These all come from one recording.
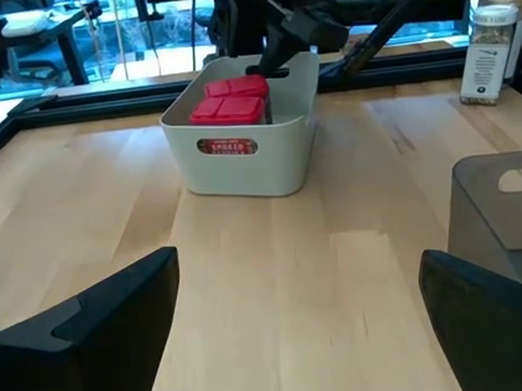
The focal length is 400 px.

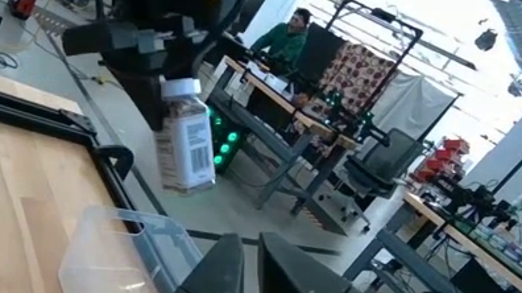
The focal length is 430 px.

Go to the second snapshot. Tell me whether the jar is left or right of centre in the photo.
left

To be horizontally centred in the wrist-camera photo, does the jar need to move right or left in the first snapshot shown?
left

